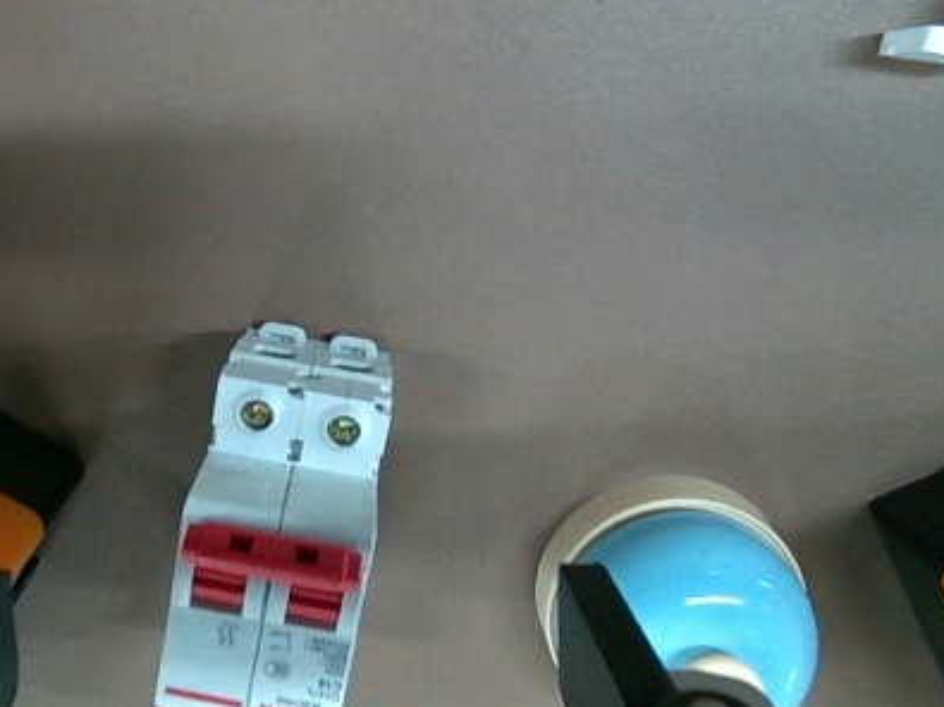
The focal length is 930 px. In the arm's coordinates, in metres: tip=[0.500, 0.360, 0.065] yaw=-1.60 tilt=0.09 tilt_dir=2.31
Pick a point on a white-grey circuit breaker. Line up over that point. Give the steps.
White-grey circuit breaker: at (280, 531)
Going straight down, the gripper lands at: (286, 583)
Gap right in the image ≈ -0.001 m
Gap up in the image ≈ 0.007 m
Image right, in the arm's axes = (cos(yaw), sin(yaw)) = (cos(-1.60), sin(-1.60)) = (-0.029, -1.000)
Image up, in the arm's axes = (-sin(yaw), cos(yaw)) = (1.000, -0.029)
Move = gap right × image right + gap up × image up = -0.001 × (-0.029, -1.000) + 0.007 × (1.000, -0.029) = (0.007, 0.001) m
Goal = tip + move = (0.500, 0.360) + (0.007, 0.001) = (0.507, 0.361) m
Distance to move = √(0.007² + 0.001²) = 0.007 m
Lined up already (within 0.02 m)? 0.007 < 0.02, so yes
